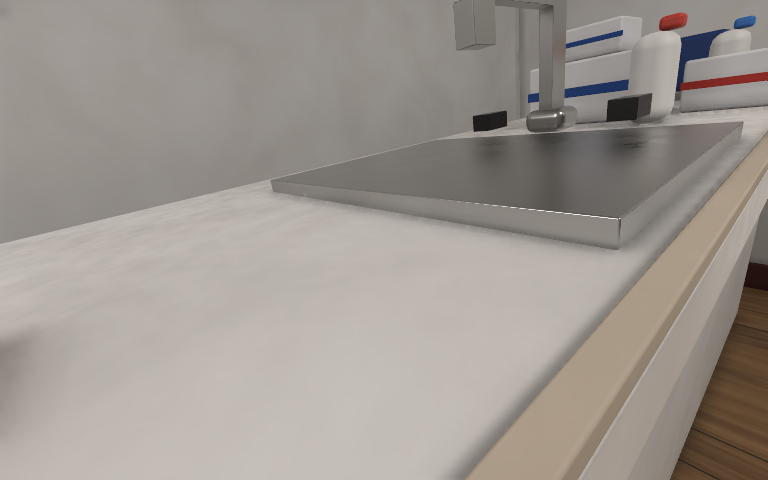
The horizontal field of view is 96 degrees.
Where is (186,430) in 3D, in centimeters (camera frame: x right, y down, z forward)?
(-8.8, 8.5, 15.4)

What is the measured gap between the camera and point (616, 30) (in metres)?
0.943

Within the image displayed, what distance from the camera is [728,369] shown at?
1246 mm

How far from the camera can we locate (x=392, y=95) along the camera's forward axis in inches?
62.35

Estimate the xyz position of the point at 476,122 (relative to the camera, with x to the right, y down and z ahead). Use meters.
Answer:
(0.237, -0.301, 0.888)

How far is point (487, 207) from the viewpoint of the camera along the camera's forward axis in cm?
32.9

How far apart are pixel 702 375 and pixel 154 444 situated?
1.386 meters

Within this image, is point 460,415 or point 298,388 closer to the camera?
point 460,415

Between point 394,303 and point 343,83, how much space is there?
137.9 centimetres

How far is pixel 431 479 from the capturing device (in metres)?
0.118

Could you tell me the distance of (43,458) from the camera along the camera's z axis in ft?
0.497

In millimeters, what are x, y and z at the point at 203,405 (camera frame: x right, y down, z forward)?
(-87, 80, 167)

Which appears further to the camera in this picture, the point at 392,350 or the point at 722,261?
the point at 722,261

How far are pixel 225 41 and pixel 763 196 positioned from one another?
1.333 metres

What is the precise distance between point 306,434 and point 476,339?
95 mm

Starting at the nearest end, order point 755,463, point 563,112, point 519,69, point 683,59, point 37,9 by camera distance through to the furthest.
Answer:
point 563,112 < point 37,9 < point 755,463 < point 683,59 < point 519,69

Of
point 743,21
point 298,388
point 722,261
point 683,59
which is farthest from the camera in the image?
point 683,59

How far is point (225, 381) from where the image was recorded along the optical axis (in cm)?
18.2

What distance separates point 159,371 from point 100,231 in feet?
1.834

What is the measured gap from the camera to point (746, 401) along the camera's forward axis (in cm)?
112.0

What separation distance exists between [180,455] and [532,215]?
28.3cm

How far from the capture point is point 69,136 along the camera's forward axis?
3.039ft

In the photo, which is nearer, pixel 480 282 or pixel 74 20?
pixel 480 282
